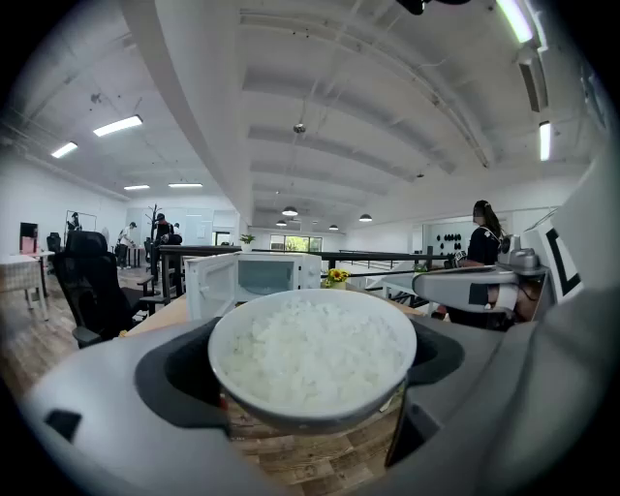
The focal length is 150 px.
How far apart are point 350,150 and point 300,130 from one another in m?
2.09

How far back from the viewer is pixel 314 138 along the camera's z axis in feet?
9.84

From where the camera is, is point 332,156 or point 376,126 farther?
point 332,156

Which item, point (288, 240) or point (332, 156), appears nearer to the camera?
point (332, 156)

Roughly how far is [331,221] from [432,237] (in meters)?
4.65

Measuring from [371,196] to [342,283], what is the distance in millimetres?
5683

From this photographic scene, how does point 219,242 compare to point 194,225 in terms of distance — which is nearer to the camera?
point 194,225

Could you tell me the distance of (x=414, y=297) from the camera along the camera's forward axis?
1894 millimetres

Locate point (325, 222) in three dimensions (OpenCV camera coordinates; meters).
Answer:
(0.687, -1.206, 6.645)

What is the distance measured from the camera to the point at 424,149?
8.883 feet

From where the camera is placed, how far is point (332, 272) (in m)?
0.97

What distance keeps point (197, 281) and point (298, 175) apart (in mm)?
4734

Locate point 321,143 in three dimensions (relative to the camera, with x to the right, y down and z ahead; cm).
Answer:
(25.3, -264.3, 322.3)

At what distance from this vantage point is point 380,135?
263.8 centimetres

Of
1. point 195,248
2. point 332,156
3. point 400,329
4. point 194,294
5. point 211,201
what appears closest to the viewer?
point 400,329

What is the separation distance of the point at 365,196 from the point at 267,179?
3803 mm

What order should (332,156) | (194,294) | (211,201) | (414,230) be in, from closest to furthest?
1. (194,294)
2. (332,156)
3. (211,201)
4. (414,230)

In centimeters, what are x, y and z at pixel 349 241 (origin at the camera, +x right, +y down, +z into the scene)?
(176.8, -31.2, 664.0)

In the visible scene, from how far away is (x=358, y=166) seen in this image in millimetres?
3965

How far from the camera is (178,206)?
378.7 cm

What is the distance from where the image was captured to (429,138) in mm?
2404

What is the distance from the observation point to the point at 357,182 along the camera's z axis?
189.02 inches

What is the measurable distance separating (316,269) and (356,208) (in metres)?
6.17
